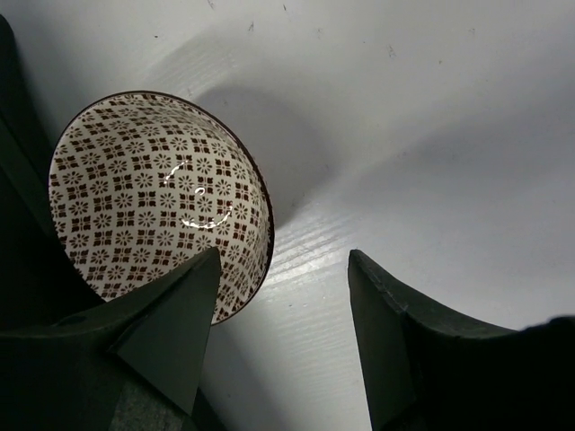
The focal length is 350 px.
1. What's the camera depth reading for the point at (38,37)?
~21.4 cm.
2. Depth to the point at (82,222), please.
~18.5 cm.
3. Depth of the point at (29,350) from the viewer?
~4.5 cm.
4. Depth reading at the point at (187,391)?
~10.5 cm.
